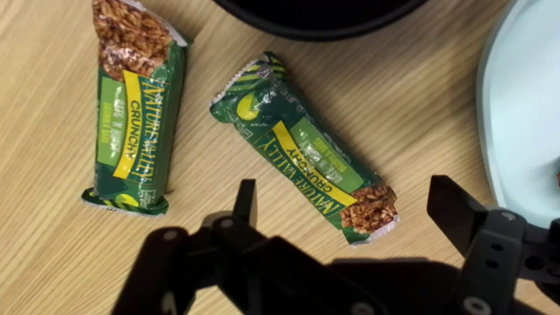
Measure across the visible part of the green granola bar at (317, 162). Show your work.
Real size ≈ 13.3 cm
Opposite edges: (234, 75), (385, 233)
Apparent size = √((385 - 234)² + (233 - 75)²) = 219 px
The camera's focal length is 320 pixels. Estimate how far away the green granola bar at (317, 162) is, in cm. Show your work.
Depth = focal length × real size / apparent size = 320 × 13.3 / 219 = 19.4 cm
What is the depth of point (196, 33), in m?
0.185
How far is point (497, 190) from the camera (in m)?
0.199
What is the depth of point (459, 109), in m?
0.190
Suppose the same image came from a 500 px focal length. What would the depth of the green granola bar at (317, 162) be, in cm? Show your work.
Depth = focal length × real size / apparent size = 500 × 13.3 / 219 = 30.4 cm
